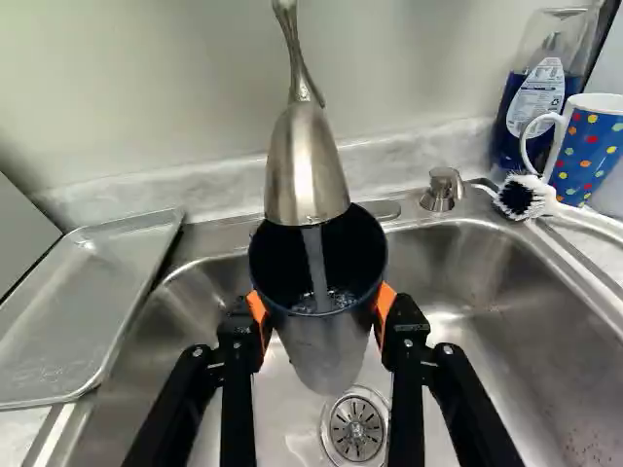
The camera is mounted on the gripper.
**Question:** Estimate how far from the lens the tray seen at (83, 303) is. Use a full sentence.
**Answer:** The estimated depth of the tray seen at (83, 303) from the camera is 0.34 metres.

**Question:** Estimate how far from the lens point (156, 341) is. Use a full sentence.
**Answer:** The estimated depth of point (156, 341) from the camera is 0.32 metres.

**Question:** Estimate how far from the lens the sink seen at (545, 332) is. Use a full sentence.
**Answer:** The estimated depth of the sink seen at (545, 332) from the camera is 0.30 metres.

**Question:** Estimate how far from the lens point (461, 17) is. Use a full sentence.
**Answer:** The estimated depth of point (461, 17) from the camera is 0.32 metres.

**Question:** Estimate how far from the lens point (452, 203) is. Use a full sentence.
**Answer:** The estimated depth of point (452, 203) from the camera is 0.38 metres.

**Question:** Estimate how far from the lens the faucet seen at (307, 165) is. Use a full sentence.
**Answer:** The estimated depth of the faucet seen at (307, 165) from the camera is 0.13 metres.

